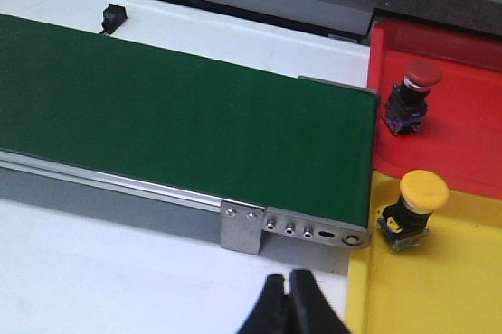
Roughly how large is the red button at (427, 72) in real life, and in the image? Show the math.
Real span ≈ 3.4 cm
Opposite edges: (405, 72), (440, 72)
Span in the image = 440 − 405 = 35 px
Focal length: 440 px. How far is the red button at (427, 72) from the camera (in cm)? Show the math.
Distance from the camera = focal length × real span ÷ span in the image = 440 × 3.4 ÷ 35 = 42.7 cm
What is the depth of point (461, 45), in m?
0.55
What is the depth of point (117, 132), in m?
0.35
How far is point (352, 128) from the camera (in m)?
0.39
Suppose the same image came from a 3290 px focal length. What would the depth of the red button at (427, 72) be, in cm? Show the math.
Distance from the camera = focal length × real span ÷ span in the image = 3290 × 3.4 ÷ 35 = 319.6 cm
